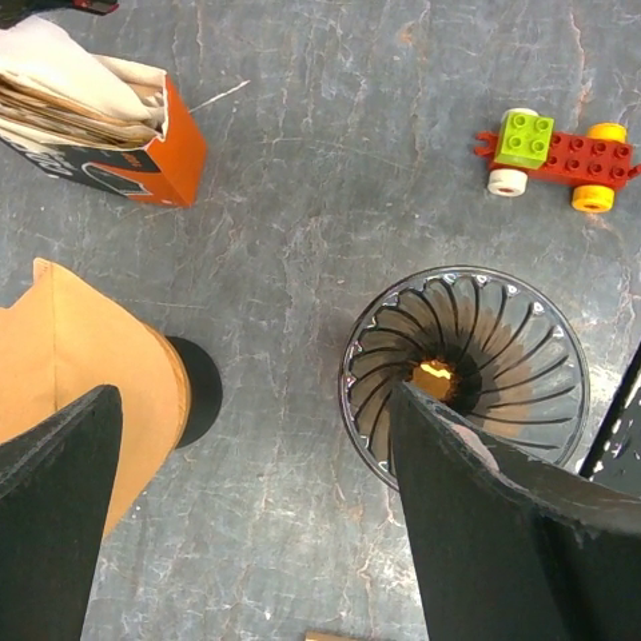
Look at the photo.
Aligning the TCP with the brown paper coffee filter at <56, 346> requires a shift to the left.
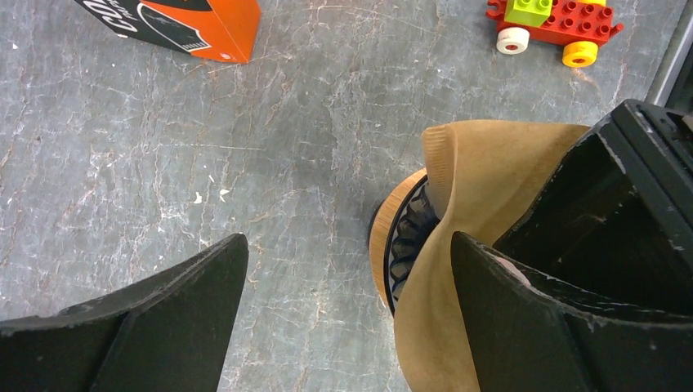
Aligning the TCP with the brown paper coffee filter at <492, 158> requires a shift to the right.
